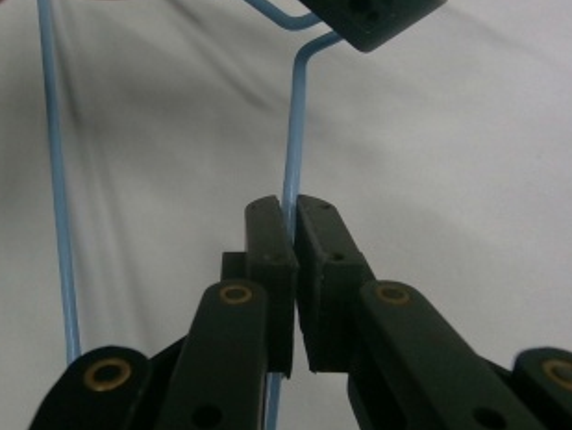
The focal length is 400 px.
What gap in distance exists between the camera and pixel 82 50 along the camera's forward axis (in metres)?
0.178

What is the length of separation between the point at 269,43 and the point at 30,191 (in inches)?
4.79

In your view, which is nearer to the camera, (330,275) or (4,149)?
(330,275)

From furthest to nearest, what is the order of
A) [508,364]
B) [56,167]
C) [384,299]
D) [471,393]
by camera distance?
1. [56,167]
2. [508,364]
3. [384,299]
4. [471,393]

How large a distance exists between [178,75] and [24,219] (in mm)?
90

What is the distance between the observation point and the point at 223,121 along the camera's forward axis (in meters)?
0.168

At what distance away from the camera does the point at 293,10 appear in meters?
0.181

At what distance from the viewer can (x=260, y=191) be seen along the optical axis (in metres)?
0.160

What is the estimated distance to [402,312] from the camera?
0.067 meters

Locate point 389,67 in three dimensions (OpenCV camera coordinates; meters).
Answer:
(0.043, -0.062, 0.174)

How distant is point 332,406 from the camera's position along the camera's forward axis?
0.140 meters

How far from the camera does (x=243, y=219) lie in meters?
0.157

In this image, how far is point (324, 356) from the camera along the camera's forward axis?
0.254 ft

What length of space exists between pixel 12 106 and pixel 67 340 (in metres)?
0.109

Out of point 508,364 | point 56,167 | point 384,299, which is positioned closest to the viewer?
point 384,299

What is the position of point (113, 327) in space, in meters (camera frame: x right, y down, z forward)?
(-0.065, 0.042, 0.147)

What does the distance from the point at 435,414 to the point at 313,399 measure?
0.339ft

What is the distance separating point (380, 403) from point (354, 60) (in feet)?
0.483

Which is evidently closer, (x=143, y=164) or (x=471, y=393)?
(x=471, y=393)

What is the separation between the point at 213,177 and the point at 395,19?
9.4cm

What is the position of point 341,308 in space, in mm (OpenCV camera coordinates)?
(10, 17, 75)

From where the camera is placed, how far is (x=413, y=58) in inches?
6.88

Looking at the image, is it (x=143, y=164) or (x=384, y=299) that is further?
(x=143, y=164)
